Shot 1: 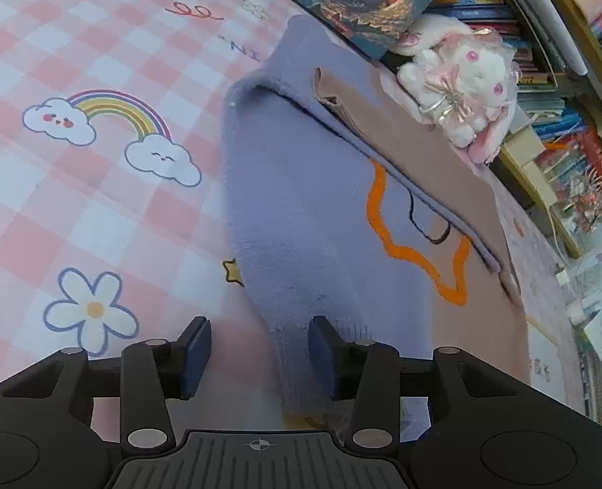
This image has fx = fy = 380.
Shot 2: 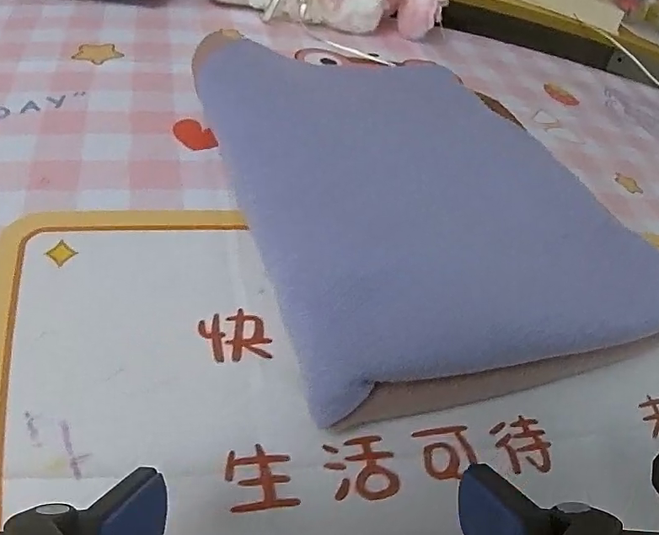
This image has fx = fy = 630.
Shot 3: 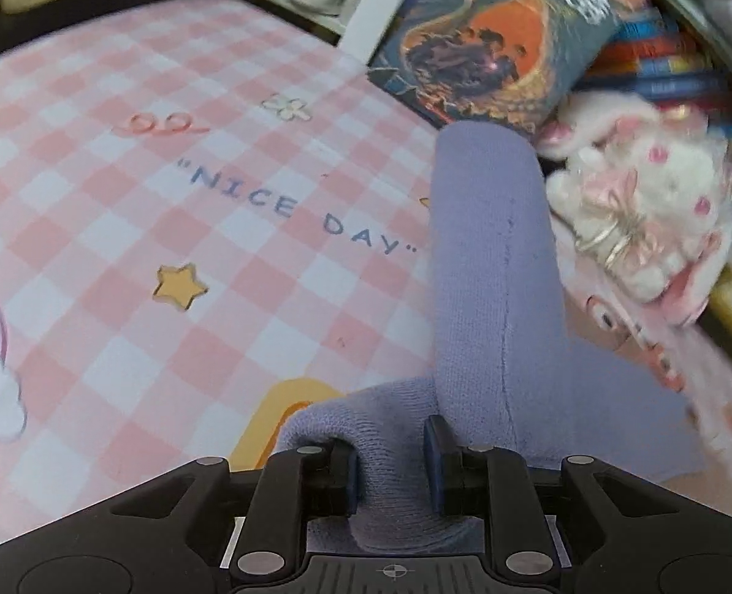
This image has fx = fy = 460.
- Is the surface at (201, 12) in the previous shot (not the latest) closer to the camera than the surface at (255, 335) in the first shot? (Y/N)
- N
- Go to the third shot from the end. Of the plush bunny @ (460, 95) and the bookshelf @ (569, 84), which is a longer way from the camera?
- the bookshelf
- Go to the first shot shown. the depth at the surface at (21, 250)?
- 12.7 centimetres
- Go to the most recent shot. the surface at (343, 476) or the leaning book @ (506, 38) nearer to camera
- the surface at (343, 476)
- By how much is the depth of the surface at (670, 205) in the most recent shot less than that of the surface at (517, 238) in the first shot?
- 23.0 centimetres
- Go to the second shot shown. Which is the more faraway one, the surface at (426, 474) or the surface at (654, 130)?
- the surface at (654, 130)
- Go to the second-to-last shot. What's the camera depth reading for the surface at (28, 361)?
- 21.4 centimetres
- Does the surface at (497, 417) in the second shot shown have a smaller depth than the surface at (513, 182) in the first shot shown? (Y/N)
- Y
